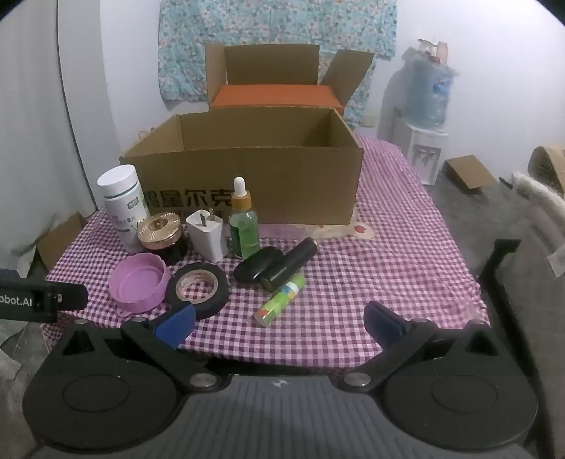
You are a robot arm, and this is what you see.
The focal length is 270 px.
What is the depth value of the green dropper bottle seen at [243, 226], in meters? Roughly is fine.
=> 0.27m
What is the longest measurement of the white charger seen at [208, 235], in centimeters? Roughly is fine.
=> 6cm
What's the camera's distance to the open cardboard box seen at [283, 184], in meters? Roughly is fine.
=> 0.31m
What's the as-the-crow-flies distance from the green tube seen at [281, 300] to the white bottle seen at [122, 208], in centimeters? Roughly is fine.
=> 21cm
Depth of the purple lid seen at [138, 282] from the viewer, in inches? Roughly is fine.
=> 10in
